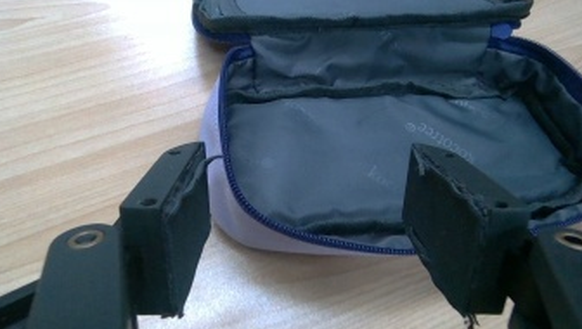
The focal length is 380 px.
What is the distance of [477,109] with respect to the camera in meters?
0.245

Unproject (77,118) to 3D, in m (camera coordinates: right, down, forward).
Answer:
(-0.121, -0.026, 0.211)

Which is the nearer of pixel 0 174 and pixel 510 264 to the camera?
pixel 510 264

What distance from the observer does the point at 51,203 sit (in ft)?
0.595

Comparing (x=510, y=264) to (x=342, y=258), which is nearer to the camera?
(x=510, y=264)

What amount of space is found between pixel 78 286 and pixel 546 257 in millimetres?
80

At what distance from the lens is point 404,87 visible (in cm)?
24.3

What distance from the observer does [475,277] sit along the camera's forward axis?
0.250 feet

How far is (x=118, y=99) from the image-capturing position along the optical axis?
22.2 cm

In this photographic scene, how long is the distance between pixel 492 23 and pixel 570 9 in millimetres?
165

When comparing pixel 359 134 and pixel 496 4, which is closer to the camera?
pixel 359 134

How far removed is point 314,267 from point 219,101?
0.300 ft

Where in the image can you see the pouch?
(402, 151)

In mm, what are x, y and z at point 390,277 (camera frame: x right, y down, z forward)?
(49, 56, 182)

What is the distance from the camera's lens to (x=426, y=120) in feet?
0.764

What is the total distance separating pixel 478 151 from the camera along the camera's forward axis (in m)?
0.223

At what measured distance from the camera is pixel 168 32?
0.852ft

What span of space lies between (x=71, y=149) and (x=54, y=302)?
167 millimetres
